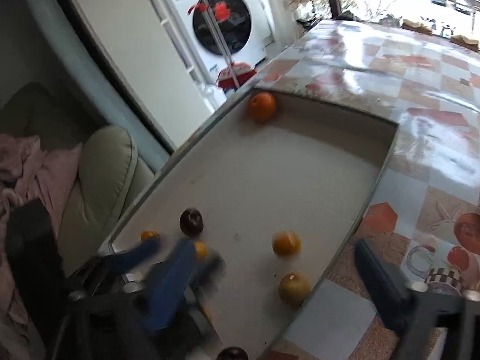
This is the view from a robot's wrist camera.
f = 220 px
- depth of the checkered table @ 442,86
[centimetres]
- 25.5 centimetres
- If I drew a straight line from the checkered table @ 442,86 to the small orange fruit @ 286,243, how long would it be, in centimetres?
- 34.0 centimetres
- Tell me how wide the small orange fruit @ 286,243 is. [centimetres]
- 2.3 centimetres
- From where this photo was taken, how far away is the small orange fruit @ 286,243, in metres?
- 0.167 metres
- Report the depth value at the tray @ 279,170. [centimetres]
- 24.1 centimetres
